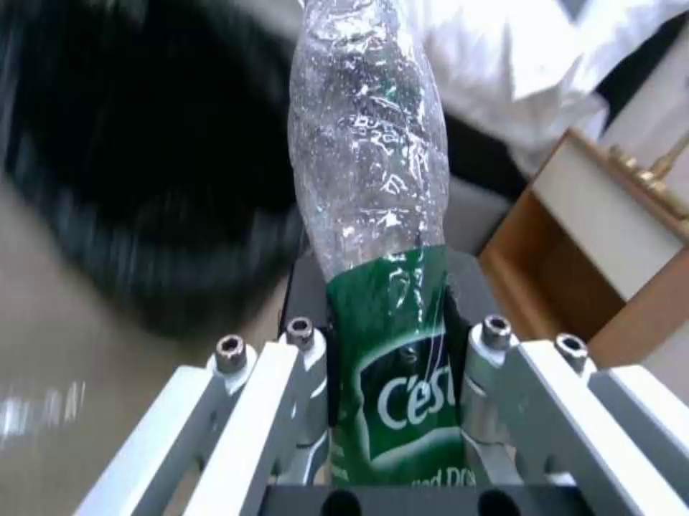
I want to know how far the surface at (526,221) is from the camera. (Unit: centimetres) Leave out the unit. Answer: 114.9
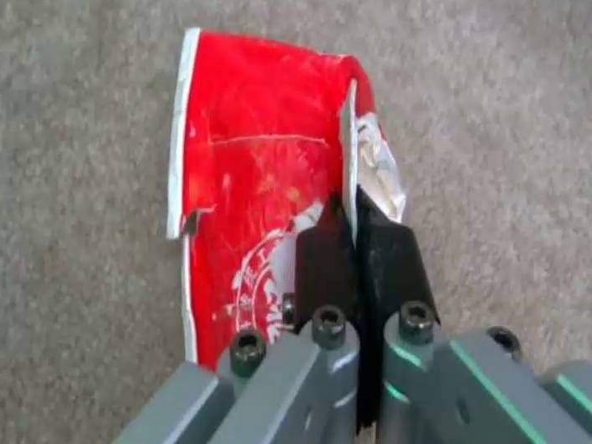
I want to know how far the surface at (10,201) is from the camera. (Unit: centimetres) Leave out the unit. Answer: 14.7
